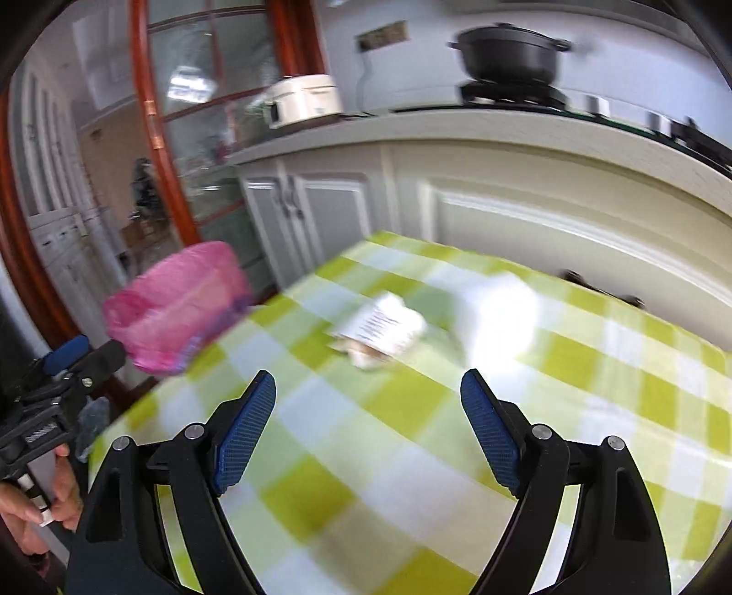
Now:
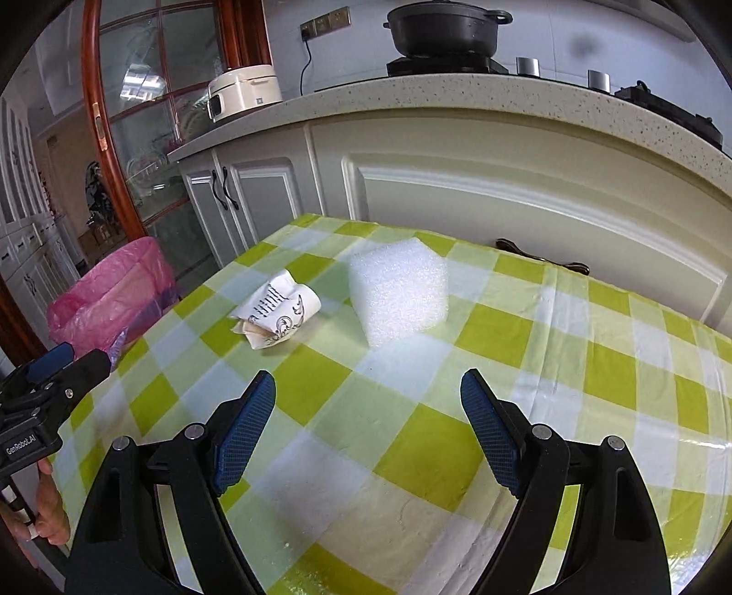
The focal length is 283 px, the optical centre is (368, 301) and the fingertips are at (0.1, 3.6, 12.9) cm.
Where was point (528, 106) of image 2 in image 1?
[601, 152]
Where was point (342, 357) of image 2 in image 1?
[446, 379]
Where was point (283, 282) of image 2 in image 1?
[392, 305]
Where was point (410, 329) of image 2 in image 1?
[501, 354]
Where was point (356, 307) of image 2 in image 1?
[452, 332]
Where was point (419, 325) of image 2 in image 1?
[510, 351]
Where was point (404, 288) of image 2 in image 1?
[497, 315]
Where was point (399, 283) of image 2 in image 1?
[492, 310]
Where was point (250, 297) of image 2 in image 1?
[352, 316]
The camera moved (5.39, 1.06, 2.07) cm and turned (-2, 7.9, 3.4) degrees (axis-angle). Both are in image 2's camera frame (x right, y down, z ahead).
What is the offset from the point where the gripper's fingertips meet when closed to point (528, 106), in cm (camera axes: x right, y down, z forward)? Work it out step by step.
In image 1: (601, 152)
Lens distortion: large, but it mostly cancels out here
Without the rotation = (601, 152) rotated by (2, -7.9, -3.4) degrees = (537, 142)
Parallax in y = 142 − 106 = 36 px
Pixels from centre = 142 − 301 = -159 px
Depth = (focal length × move down − pixels from centre × move ahead) ÷ parallax = (283 × 1.06 − (-159) × 2.07) ÷ 36 = (299.98 − (-329.13)) ÷ 36 = 629.11 ÷ 36 = 17.5 cm
Right of the camera ≈ 14.2 cm
Down from the camera ≈ -17.2 cm
From the fingertips = (right, down, depth) − fingertips = (14.2, -17.2, 17.5) − (0.1, 3.6, 12.9) = (14.1, -20.8, 4.6) cm
Between the fingers? no
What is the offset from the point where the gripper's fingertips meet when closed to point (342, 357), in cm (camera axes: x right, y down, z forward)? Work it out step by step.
In image 1: (446, 379)
Lens distortion: small
Without the rotation = (446, 379) rotated by (2, -7.9, -3.4) degrees = (409, 363)
Parallax in x = 409 − 342 = 67 px
Pixels from centre = 409 − 368 = 41 px
Depth = (focal length × move right − pixels from centre × move ahead) ÷ parallax = (283 × 5.39 − 41 × 2.07) ÷ 67 = (1525.37 − 84.87) ÷ 67 = 1440.5 ÷ 67 = 21.5 cm
Right of the camera = (x − centre x) × depth ÷ focal length = (342 − 368) × 21.5 ÷ 283 = -2.0 cm
Down from the camera = (y − centre y) × depth ÷ focal length = (357 − 301) × 21.5 ÷ 283 = 4.3 cm
From the fingertips = (right, down, depth) − fingertips = (-2.0, 4.3, 21.5) − (0.1, 3.6, 12.9) = (-2.1, 0.7, 8.6) cm
Between the fingers? no
